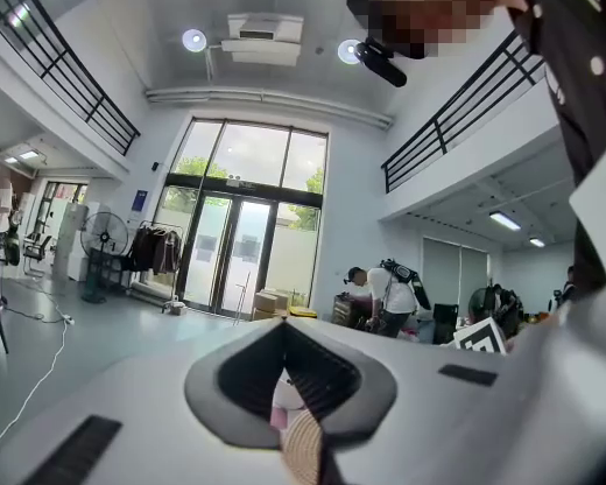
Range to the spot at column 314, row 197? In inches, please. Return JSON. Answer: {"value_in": 139.5}
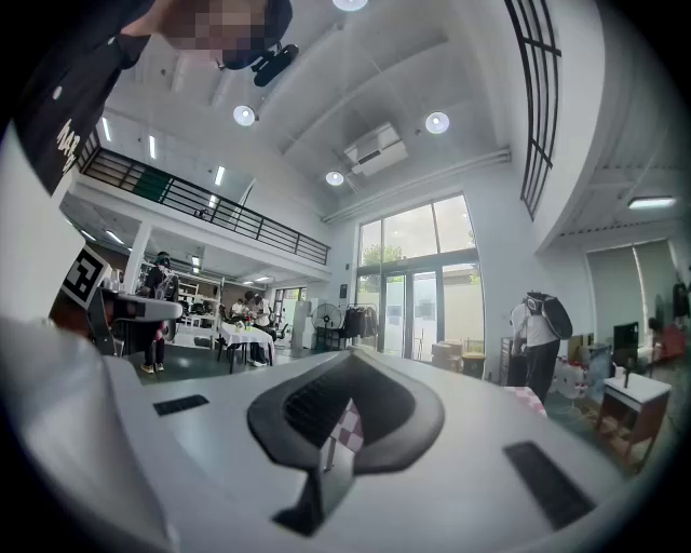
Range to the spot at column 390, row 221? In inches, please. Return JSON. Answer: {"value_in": 198.2}
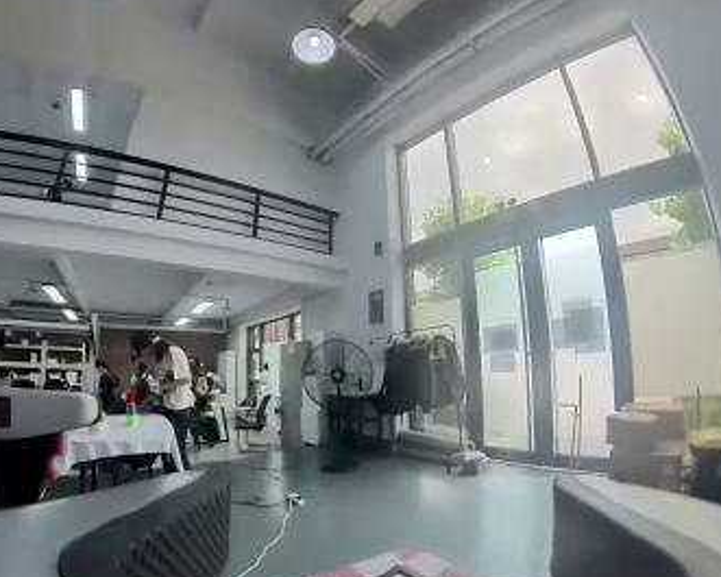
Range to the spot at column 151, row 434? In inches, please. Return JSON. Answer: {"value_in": 66.6}
